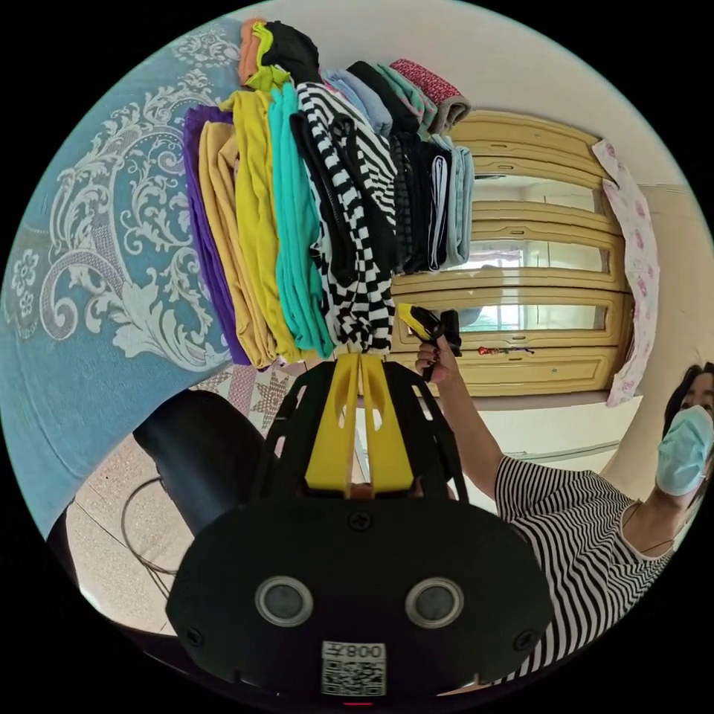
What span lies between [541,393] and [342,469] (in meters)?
1.55

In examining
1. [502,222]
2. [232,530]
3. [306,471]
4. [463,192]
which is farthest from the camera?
[502,222]

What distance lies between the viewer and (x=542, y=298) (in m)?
0.86

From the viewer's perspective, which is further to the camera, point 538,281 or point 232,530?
point 538,281

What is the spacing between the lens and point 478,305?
1038 mm

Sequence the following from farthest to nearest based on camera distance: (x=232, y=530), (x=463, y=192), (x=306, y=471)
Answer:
1. (x=463, y=192)
2. (x=306, y=471)
3. (x=232, y=530)

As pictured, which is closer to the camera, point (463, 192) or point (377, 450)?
point (377, 450)

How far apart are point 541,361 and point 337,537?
1.45 meters

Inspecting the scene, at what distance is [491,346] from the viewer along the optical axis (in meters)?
1.08

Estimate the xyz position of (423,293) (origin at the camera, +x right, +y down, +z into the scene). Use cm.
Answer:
(36.0, -40.0, 114.1)

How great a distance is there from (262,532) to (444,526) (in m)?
0.05

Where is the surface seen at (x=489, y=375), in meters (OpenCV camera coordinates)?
(0.793, 0.082, 1.147)

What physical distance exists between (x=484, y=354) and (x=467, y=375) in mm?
175

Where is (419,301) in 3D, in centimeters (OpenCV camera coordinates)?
(34.2, -35.7, 116.5)

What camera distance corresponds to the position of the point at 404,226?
44.1cm

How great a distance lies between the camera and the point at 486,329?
1.07m

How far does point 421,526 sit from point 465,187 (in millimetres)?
652

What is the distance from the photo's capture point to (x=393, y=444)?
74 millimetres

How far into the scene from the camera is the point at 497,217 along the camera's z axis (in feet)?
2.56

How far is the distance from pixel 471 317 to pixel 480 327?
0.08 m

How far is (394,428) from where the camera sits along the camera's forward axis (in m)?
0.08

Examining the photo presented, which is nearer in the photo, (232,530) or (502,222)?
(232,530)

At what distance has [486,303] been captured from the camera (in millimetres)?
1015
